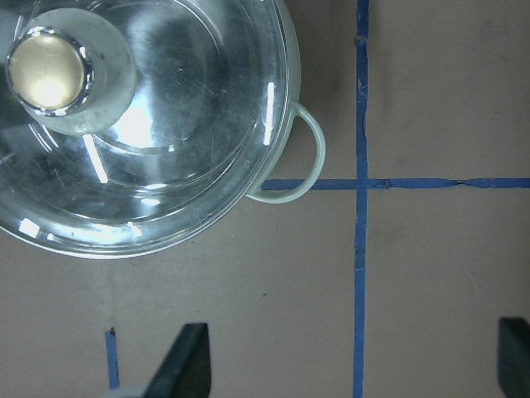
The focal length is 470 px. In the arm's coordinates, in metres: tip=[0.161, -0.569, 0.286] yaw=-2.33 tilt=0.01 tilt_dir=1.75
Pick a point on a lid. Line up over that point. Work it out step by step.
Lid: at (182, 128)
Going straight down, the gripper lands at: (331, 190)
Error right in the picture ≈ -0.120 m
Error up in the picture ≈ 0.063 m
Picture right, in the arm's axes = (cos(yaw), sin(yaw)) = (cos(-2.33), sin(-2.33)) = (-0.688, -0.725)
Picture up, in the arm's axes = (-sin(yaw), cos(yaw)) = (0.725, -0.688)
Move = error right · picture right + error up · picture up = -0.120 · (-0.688, -0.725) + 0.063 · (0.725, -0.688) = (0.128, 0.044) m
New position = tip + move = (0.161, -0.569) + (0.128, 0.044) = (0.289, -0.525) m
Length of the move = √(0.128² + 0.044²) = 0.135 m
Lined up to begin with (within 0.02 m)? 0.135 ≥ 0.02, so no
